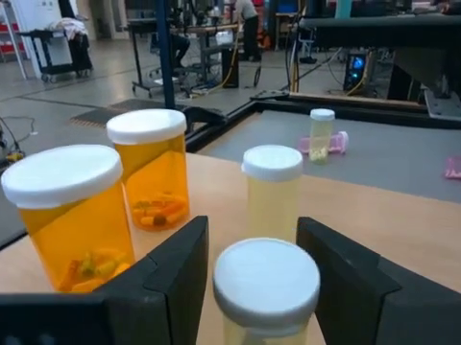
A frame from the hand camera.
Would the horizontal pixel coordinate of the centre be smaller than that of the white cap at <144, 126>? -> no
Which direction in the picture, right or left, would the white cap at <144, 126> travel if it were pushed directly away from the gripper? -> left
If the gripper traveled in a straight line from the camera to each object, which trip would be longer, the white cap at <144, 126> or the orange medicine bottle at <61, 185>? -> the white cap
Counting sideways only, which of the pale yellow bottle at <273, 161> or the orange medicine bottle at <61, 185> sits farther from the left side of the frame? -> the pale yellow bottle
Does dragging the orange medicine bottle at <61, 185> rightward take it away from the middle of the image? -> no
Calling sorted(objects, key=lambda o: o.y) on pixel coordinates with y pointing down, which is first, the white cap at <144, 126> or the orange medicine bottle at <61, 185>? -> the white cap
